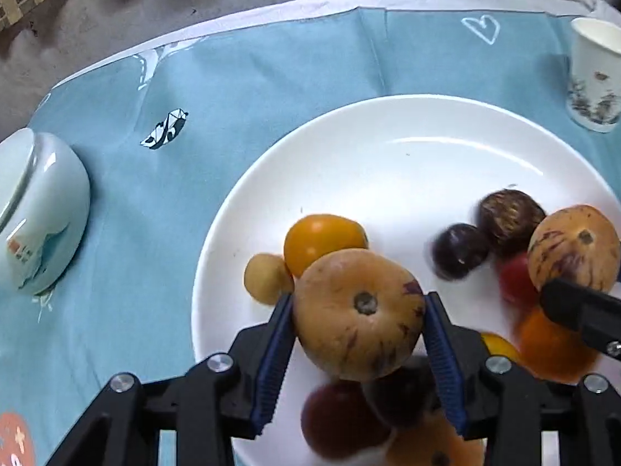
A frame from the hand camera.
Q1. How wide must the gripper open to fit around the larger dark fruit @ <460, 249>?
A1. 1.2 inches

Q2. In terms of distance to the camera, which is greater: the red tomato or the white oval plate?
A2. the white oval plate

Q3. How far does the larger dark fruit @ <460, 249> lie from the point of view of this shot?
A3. 6.5 inches

